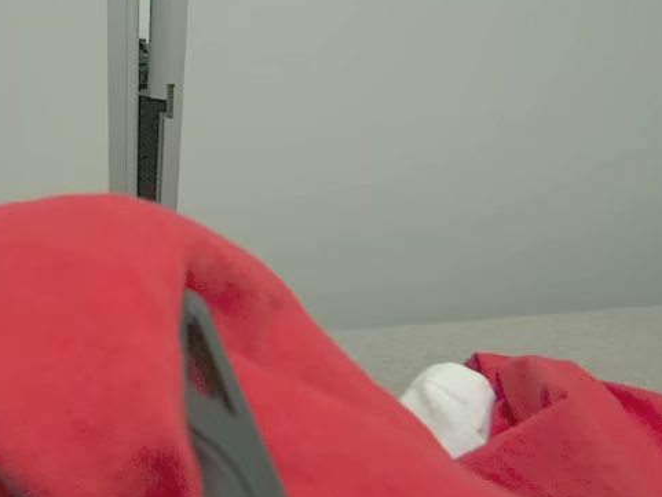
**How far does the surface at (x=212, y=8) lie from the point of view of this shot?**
652 mm

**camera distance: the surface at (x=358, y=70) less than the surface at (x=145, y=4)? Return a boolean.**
false

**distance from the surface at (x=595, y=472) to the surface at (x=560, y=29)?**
695 mm

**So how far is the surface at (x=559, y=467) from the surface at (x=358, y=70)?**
566 mm

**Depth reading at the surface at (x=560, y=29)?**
844 mm

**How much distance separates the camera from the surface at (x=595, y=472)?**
250 mm

